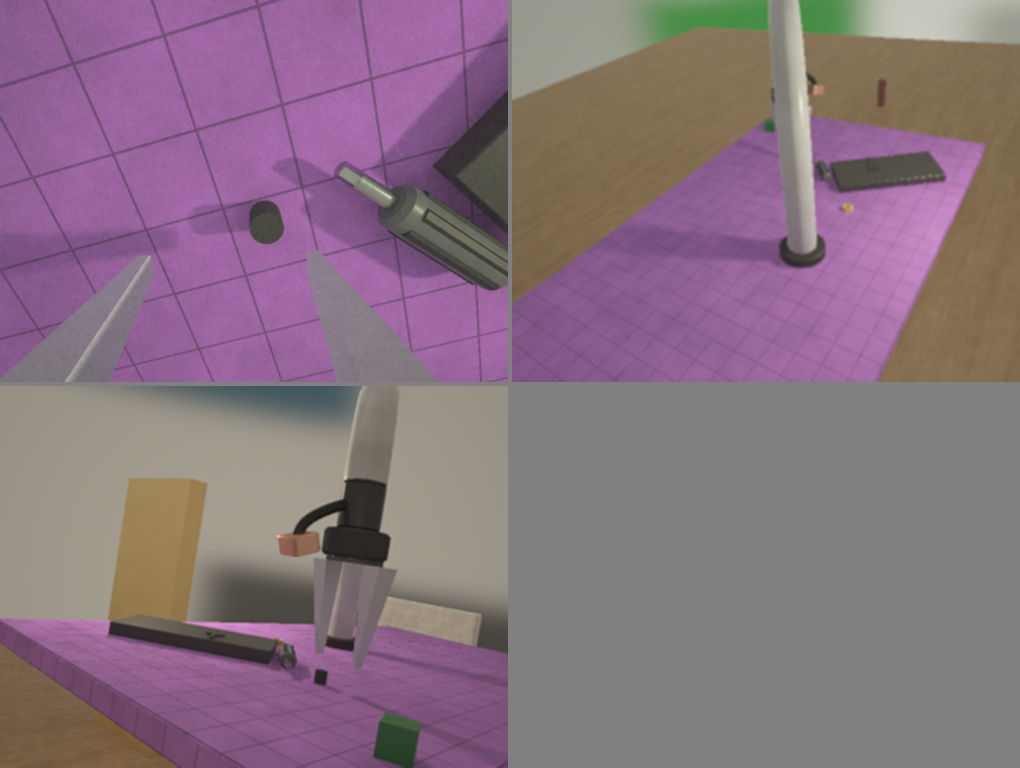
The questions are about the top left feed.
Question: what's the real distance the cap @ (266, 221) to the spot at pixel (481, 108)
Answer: 11.7 cm.

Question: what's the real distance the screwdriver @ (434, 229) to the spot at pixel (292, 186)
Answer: 6.8 cm.

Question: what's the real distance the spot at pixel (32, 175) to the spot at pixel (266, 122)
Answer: 11.9 cm.

